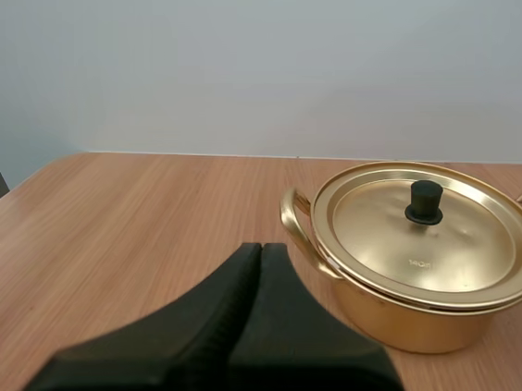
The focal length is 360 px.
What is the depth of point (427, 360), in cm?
25.2
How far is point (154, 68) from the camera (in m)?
0.456
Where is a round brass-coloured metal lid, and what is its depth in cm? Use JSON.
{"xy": [482, 257], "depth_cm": 24.3}
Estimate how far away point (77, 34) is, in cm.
43.7
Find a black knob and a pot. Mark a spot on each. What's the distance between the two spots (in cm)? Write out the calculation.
Black knob: pixel (422, 211), depth ~ 26.3 cm
Pot: pixel (424, 250), depth ~ 24.4 cm
Offset in the image plane ~ 2.5 cm
Depth offset = 26.3 - 24.4 = 1.9 cm
Straight-line distance = sqrt(offset in the image plane**2 + depth offset**2) = sqrt(2.5**2 + 1.9**2) = 3.1 cm
